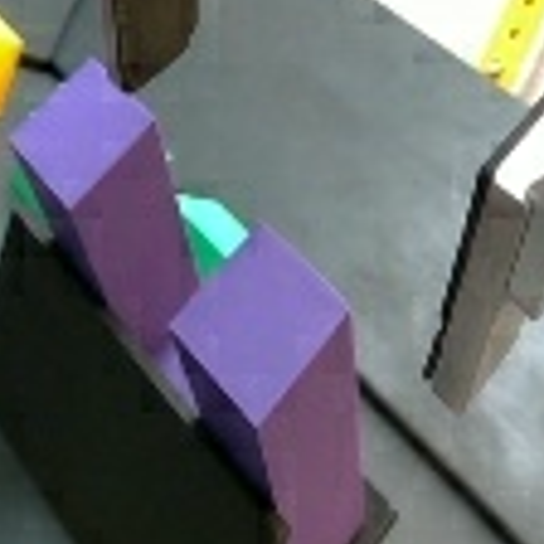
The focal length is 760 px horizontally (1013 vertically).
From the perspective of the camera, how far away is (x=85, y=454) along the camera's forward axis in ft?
0.71

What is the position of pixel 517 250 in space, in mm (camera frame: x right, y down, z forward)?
(33, -2, 105)

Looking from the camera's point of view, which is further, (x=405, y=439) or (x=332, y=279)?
(x=332, y=279)

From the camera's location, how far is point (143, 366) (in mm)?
205

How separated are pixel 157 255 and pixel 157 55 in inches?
2.80

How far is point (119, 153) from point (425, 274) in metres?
0.29

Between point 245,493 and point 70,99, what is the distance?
95mm

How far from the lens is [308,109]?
0.53m

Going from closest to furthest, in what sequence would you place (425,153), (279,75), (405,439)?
(405,439) → (425,153) → (279,75)

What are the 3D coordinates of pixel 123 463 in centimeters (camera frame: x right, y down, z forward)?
(-4.1, 4.0, 20.8)

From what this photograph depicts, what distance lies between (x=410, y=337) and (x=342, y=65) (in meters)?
0.18

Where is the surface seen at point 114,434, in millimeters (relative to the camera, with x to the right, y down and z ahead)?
(-44, 34, 211)

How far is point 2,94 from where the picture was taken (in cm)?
44.6

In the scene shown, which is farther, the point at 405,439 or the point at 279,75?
the point at 279,75

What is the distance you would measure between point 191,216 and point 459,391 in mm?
286

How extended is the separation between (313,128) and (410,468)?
201 millimetres

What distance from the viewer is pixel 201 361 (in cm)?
16.9

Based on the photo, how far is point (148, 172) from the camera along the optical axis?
0.689 ft

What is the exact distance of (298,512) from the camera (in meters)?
0.20

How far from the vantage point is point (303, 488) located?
0.19m

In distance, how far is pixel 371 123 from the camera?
519mm

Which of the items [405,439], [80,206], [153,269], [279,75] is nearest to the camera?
[80,206]
